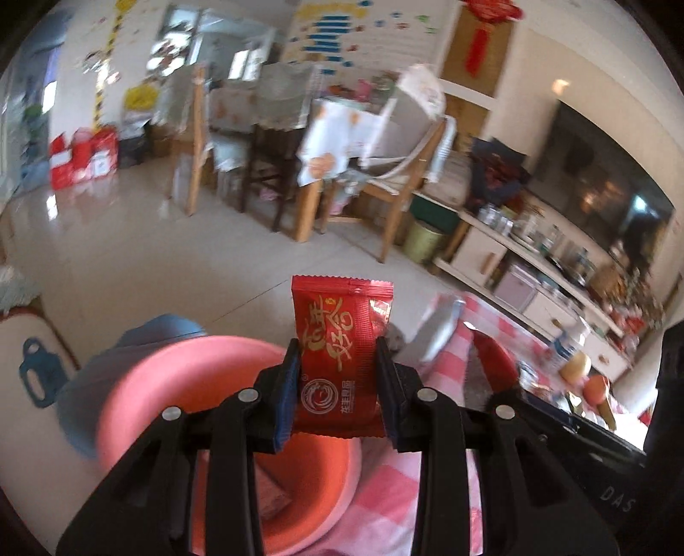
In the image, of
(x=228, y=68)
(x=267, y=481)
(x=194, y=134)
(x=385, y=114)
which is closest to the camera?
(x=267, y=481)

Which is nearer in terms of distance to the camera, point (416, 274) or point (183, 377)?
point (183, 377)

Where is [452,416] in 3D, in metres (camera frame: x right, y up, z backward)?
(0.034, -0.041, -0.065)

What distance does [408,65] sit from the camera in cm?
137.6

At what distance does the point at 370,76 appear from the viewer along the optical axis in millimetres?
1554

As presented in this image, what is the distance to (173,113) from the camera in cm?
104.2

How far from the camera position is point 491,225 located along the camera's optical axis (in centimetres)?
127.0

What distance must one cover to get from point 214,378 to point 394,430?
0.248 m

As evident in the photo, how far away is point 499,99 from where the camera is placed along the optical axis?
3.739 ft

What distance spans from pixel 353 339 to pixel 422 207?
1579 mm

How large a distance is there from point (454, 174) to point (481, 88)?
2.223ft

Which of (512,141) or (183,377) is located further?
(512,141)

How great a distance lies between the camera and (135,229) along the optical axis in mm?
1159

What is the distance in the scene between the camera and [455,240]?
4.732ft

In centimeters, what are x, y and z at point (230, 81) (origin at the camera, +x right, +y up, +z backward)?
(-90.2, 166.2, -159.1)

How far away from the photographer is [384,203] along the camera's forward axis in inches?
74.13

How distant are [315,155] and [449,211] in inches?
33.30
